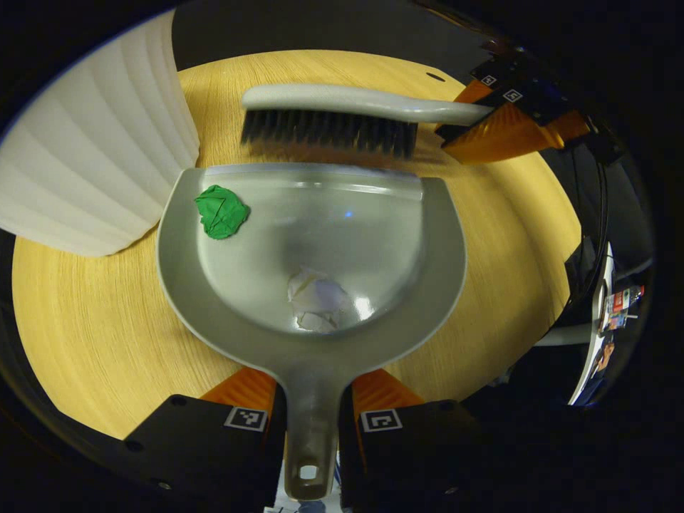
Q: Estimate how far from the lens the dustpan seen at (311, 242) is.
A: 6.6 in
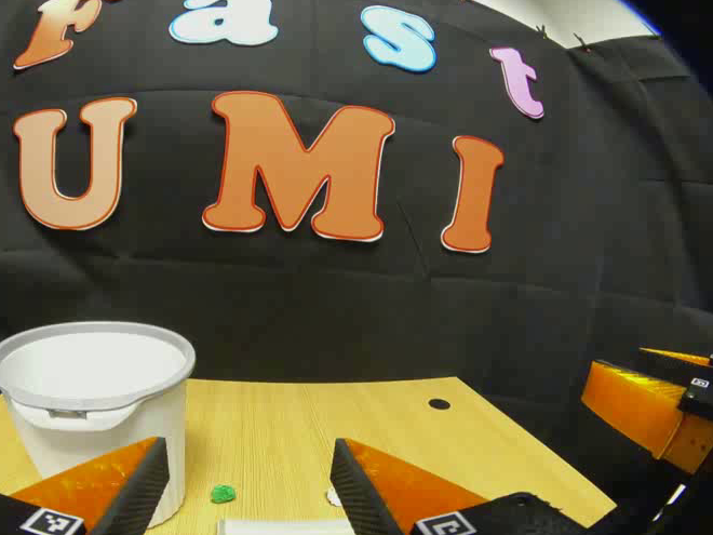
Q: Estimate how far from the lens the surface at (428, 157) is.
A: 28.9 in
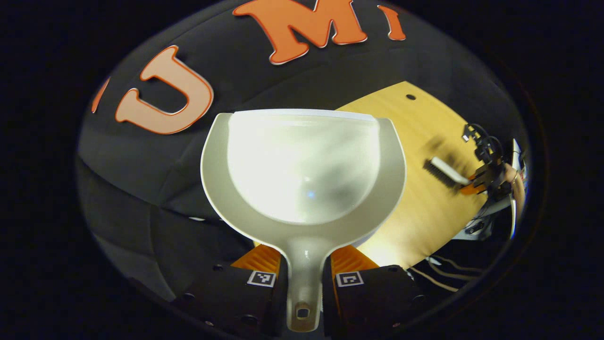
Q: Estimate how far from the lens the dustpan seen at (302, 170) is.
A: 6.9 in
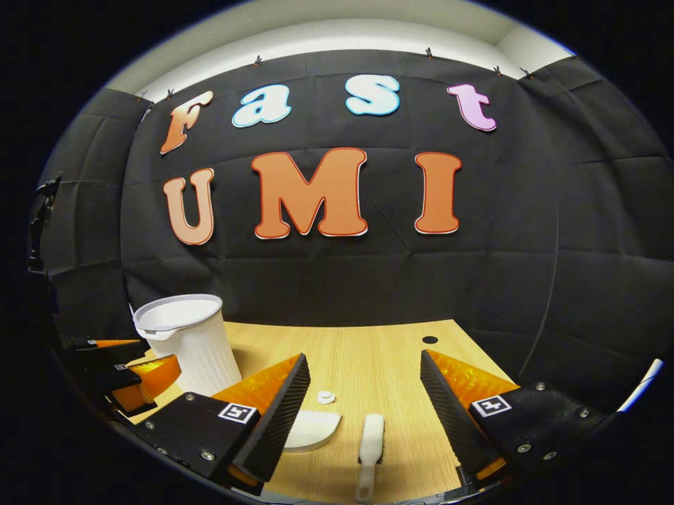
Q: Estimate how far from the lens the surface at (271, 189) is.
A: 23.1 in
